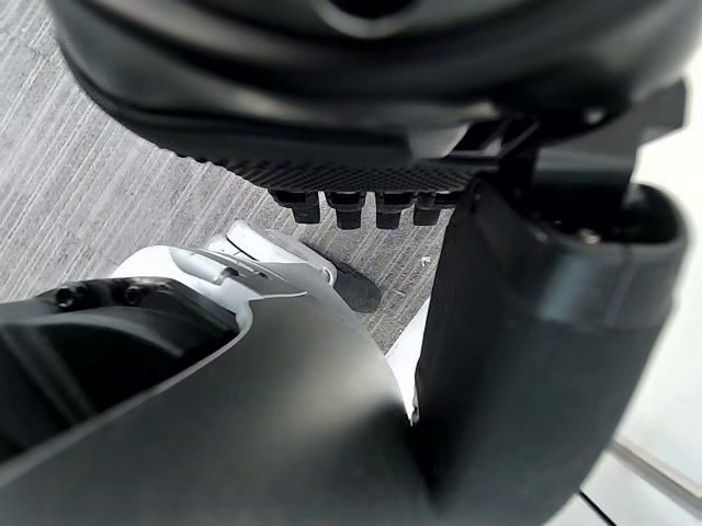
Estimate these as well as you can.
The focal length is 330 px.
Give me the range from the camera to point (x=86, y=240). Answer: 56.8 cm
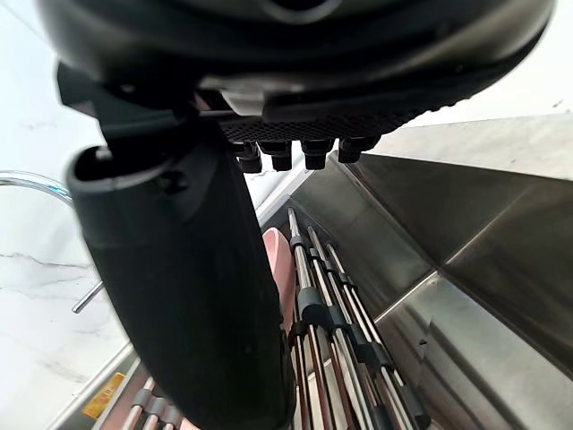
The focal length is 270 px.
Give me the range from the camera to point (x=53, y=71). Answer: 37.8 cm
